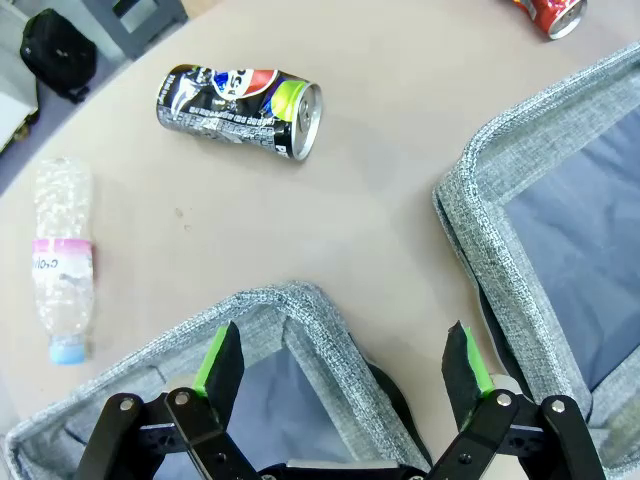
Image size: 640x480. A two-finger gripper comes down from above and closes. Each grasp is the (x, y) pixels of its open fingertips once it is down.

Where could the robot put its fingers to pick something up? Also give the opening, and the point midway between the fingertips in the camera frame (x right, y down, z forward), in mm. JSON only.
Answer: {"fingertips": [[212, 167], [261, 66]], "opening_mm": 85, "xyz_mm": [-62, -94, 244]}

